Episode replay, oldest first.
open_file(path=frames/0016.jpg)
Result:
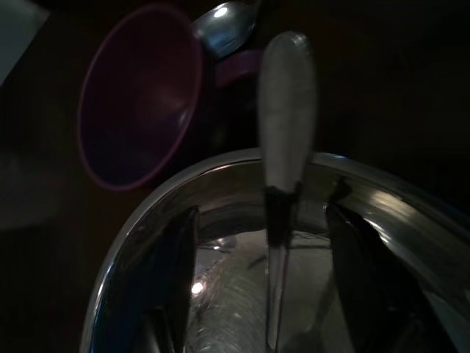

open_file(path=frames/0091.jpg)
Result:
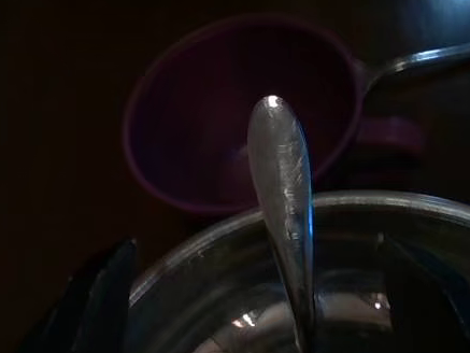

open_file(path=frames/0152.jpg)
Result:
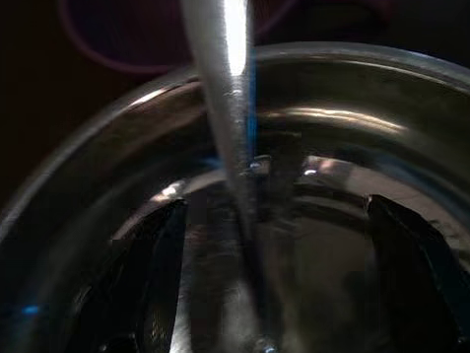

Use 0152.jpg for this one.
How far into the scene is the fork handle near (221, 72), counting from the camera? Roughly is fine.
roughly 4 in
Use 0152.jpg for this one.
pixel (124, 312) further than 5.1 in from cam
no
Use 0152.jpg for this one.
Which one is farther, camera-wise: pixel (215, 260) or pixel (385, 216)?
pixel (215, 260)
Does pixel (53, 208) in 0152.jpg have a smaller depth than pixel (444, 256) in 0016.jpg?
no
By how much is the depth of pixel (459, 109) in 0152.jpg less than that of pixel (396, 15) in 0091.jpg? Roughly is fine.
6 in
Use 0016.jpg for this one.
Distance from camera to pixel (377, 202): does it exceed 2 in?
yes
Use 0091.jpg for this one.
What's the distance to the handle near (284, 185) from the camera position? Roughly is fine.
roughly 5 in
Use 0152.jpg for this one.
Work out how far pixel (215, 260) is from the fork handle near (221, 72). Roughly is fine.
roughly 2 in
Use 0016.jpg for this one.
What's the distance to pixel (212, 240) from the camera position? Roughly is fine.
roughly 6 in
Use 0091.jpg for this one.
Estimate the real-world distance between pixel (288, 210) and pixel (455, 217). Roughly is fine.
roughly 2 in
